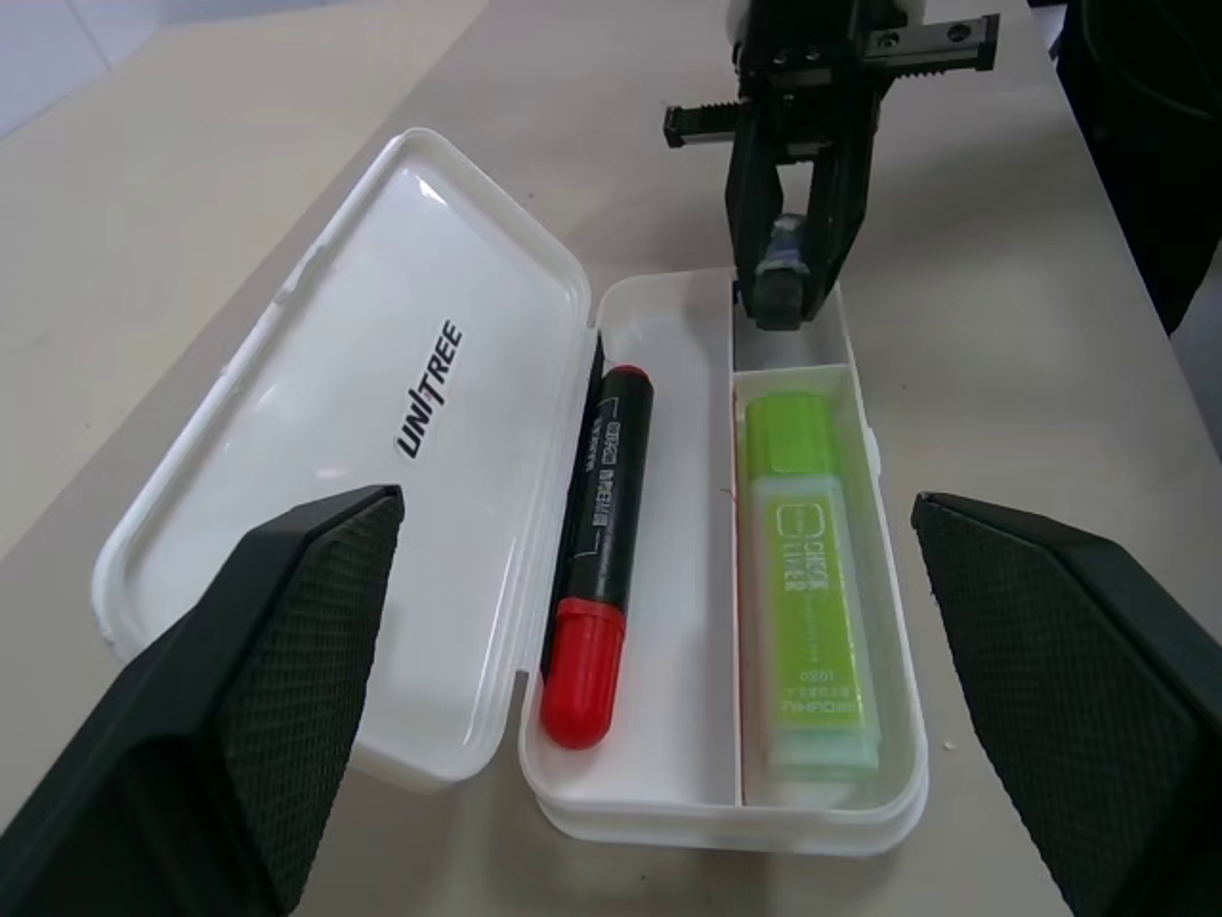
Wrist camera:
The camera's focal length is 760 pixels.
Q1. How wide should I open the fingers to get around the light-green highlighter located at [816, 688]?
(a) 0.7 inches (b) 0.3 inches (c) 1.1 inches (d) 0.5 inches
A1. (c) 1.1 inches

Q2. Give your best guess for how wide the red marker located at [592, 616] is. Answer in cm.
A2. 1.6 centimetres

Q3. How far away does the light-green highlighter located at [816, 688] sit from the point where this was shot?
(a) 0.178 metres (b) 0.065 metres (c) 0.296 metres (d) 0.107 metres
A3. (a) 0.178 metres

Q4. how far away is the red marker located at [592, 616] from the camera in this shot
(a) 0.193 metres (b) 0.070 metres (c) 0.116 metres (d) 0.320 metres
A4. (a) 0.193 metres

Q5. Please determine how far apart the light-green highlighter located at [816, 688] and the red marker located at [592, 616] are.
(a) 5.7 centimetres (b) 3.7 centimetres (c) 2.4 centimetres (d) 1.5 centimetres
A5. (a) 5.7 centimetres

